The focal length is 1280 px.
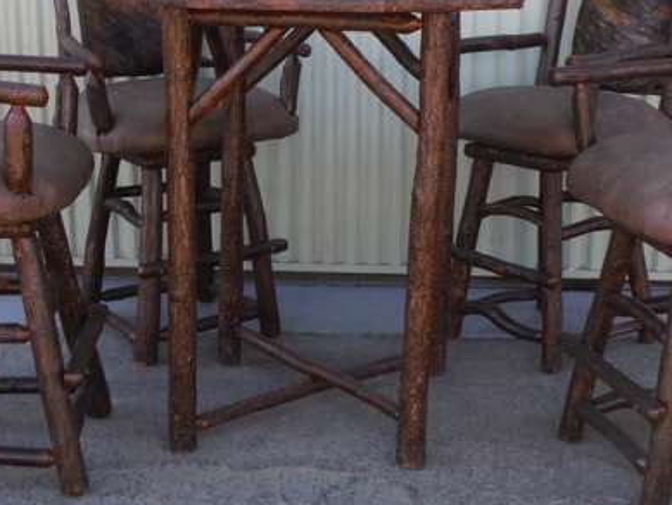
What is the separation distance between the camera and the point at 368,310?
3.91 metres

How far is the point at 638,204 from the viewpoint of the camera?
2.44 m

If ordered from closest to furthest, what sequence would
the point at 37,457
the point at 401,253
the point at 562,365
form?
the point at 37,457 → the point at 562,365 → the point at 401,253

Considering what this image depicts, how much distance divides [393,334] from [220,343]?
60 centimetres

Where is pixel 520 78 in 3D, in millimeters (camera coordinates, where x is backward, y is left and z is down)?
(-3911, -568, -533)

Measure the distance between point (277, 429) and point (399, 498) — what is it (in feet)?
1.43

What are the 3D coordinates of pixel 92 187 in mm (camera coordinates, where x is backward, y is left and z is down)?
(-4029, 768, -204)

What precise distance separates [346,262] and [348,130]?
0.43m

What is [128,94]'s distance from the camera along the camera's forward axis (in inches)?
130

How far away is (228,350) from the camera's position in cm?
335

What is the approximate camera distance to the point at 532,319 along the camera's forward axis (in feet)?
12.6

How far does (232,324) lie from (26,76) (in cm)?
127

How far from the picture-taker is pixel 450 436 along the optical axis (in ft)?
9.77

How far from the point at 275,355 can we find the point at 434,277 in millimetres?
502

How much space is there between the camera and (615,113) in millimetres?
3286

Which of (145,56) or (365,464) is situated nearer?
(365,464)

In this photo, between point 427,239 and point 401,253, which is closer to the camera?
point 427,239

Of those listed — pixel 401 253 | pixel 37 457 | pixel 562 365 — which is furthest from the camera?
pixel 401 253

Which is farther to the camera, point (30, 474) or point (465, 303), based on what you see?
point (465, 303)

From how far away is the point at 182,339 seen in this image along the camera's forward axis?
9.14 ft

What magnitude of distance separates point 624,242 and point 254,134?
100 centimetres

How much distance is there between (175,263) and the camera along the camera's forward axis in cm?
275

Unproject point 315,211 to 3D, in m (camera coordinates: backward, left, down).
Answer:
(-4.05, 0.07, -0.13)
